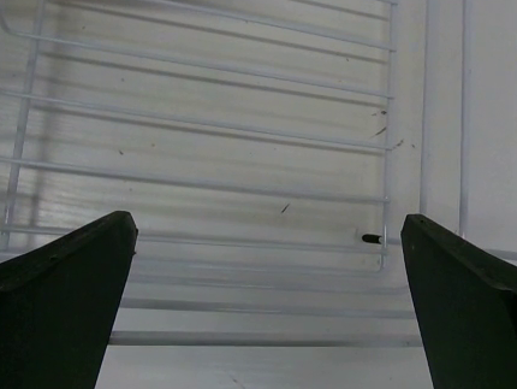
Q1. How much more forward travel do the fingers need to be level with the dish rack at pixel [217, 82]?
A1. 5.1 in

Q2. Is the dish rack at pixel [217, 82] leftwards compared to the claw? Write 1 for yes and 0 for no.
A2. 1

